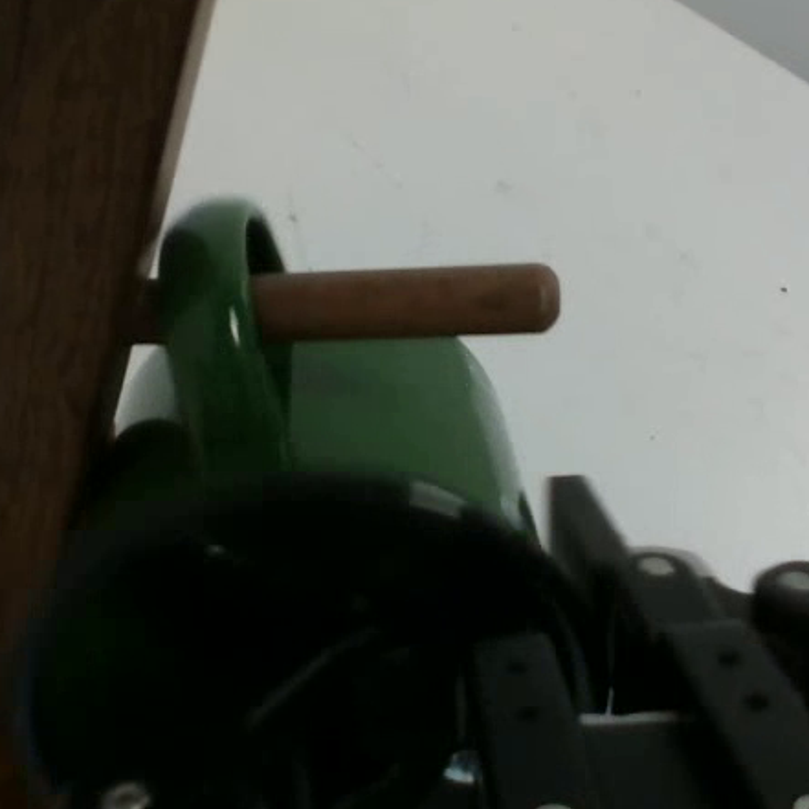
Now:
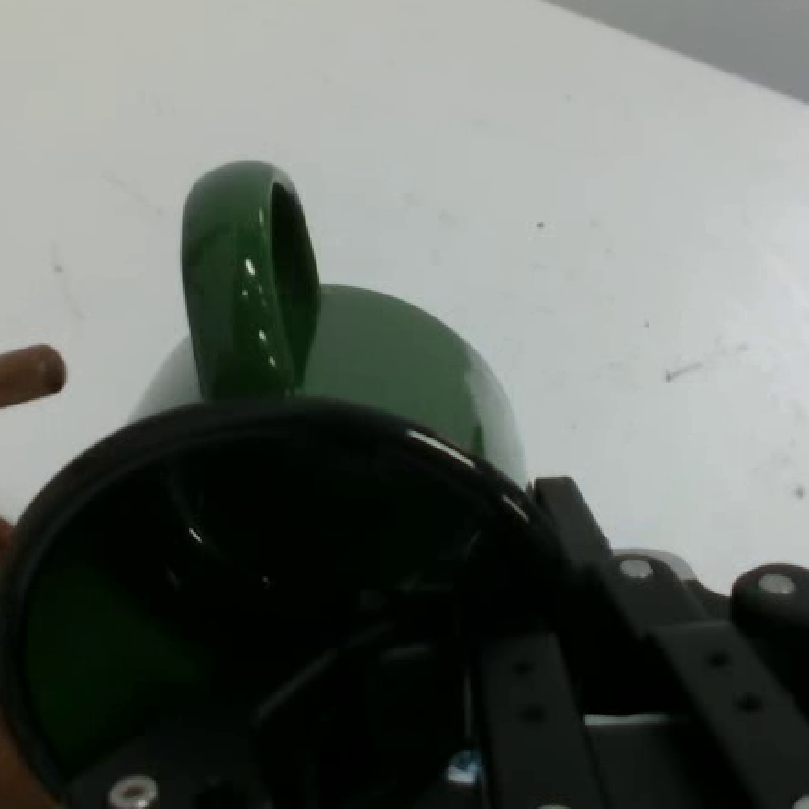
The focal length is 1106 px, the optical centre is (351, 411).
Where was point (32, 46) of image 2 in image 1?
[287, 6]
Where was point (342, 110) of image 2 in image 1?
[589, 139]
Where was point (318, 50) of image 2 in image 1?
[568, 75]
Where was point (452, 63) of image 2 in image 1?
[700, 118]
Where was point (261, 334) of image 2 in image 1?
moved
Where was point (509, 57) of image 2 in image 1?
[757, 126]
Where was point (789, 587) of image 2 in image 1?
on the gripper
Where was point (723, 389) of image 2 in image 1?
out of view
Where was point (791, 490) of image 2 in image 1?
out of view
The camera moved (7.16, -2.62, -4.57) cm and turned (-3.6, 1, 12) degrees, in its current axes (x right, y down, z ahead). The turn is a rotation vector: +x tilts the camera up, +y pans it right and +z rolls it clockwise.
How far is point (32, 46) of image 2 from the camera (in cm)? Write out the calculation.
In image 1: (287, 6)
Lens distortion: small
With the camera's turn undone = (287, 6) rotated by (3.6, -1, -12) degrees = (173, -50)
Shift in x = 173 - 32 = 141 px
Pixels from centre = 173 - 351 = -178 px
Depth = (focal length * move right - pixels from centre * move ahead) / shift = (1106 * 7.16 - (-178) * (-4.57)) / 141 = (7918.96 - 813.46) / 141 = 7105.5 / 141 = 50.4 cm
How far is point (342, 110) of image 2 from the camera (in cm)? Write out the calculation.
In image 1: (589, 139)
Lens distortion: small
With the camera's turn undone = (589, 139) rotated by (3.6, -1, -12) degrees = (503, 23)
Shift in x = 503 - 342 = 161 px
Pixels from centre = 503 - 351 = 152 px
Depth = (focal length * move right - pixels from centre * move ahead) / shift = (1106 * 7.16 - 152 * (-4.57)) / 161 = (7918.96 - (-694.64)) / 161 = 8613.6 / 161 = 53.5 cm
